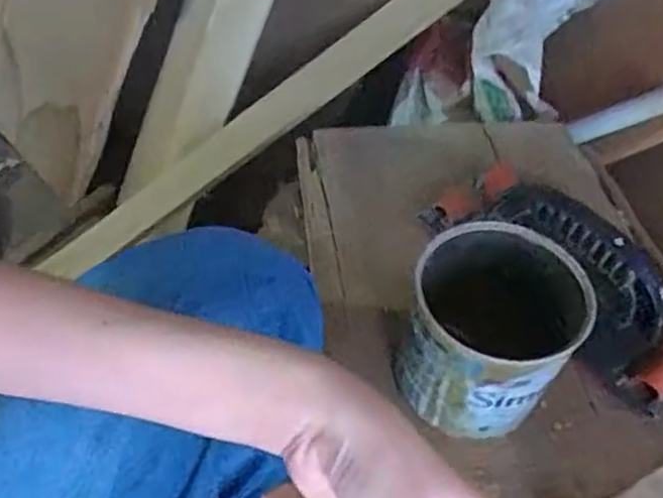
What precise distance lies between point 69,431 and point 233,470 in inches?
4.06

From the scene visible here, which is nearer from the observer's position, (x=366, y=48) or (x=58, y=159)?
(x=366, y=48)

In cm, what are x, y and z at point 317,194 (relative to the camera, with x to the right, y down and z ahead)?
(-1.4, -5.1, 61.4)

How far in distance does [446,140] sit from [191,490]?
0.390 metres

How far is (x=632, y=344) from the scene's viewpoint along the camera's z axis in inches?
20.33

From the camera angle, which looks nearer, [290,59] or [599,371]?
[599,371]

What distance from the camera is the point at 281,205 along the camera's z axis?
76.5 centimetres

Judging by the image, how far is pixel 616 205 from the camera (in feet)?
2.174

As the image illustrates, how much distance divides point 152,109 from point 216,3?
187mm

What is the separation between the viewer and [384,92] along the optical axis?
77.8cm

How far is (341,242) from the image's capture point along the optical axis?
22.95 inches

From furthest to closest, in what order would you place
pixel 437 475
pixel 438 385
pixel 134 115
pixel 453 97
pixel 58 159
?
1. pixel 58 159
2. pixel 134 115
3. pixel 453 97
4. pixel 438 385
5. pixel 437 475

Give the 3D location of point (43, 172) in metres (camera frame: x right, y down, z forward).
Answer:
(-0.495, -0.131, 1.096)

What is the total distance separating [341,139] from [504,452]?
0.317 meters

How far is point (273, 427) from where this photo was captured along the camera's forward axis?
0.304 metres

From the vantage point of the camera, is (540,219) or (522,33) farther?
(522,33)

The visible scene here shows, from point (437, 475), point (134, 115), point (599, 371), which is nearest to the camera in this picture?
point (437, 475)

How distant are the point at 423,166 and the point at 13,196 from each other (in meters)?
0.685

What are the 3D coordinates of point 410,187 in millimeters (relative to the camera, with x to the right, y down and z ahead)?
(67, -55, 602)

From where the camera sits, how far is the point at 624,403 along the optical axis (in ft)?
1.655

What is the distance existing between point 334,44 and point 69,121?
1.510 feet

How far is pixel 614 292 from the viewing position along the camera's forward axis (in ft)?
1.701

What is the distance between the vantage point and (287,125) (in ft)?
2.485
